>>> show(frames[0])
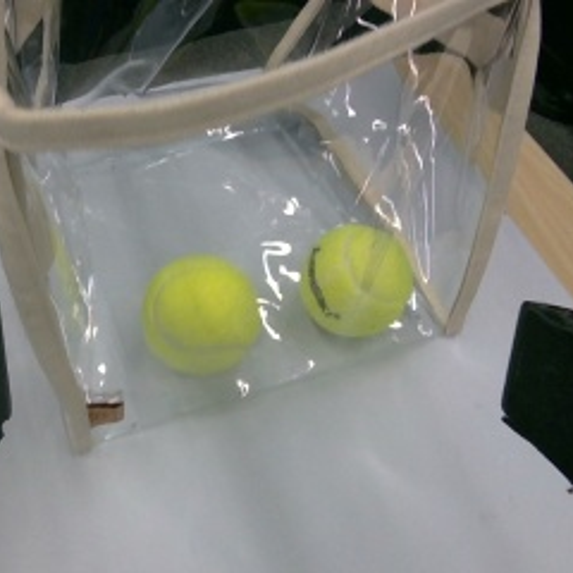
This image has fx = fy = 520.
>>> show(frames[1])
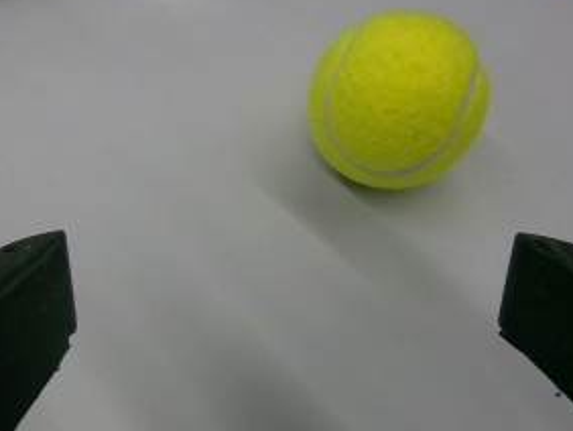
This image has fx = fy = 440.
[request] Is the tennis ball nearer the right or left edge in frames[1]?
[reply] right
